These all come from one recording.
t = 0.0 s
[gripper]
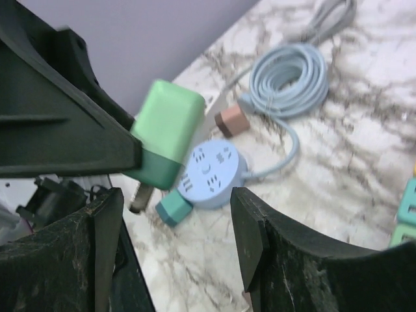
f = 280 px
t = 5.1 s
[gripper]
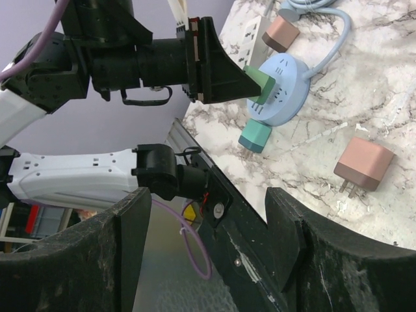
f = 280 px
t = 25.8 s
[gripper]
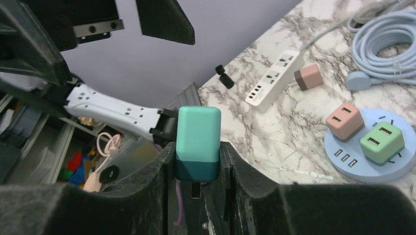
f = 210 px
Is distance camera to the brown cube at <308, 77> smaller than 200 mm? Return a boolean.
false

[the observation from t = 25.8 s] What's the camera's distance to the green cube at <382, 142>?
248 mm

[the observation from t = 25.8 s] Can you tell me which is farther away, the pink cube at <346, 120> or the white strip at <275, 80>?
the white strip

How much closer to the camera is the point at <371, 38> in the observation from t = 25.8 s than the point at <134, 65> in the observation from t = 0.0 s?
311 mm

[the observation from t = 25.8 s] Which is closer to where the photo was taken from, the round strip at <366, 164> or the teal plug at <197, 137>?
the teal plug

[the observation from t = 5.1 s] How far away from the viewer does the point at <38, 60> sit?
308 mm

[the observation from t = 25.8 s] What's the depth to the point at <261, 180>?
75 mm

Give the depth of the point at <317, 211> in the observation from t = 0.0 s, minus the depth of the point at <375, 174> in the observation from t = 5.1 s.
72 mm

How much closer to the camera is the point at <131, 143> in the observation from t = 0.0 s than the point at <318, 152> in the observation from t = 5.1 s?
243 mm

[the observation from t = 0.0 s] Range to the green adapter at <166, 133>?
121 mm

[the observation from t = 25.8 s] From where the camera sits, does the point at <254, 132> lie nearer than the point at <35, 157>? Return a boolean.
true

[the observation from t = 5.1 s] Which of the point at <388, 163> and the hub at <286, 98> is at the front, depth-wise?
the point at <388, 163>

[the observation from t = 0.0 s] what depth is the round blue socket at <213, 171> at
417 mm

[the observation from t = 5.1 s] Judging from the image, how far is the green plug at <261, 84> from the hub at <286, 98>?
40 mm

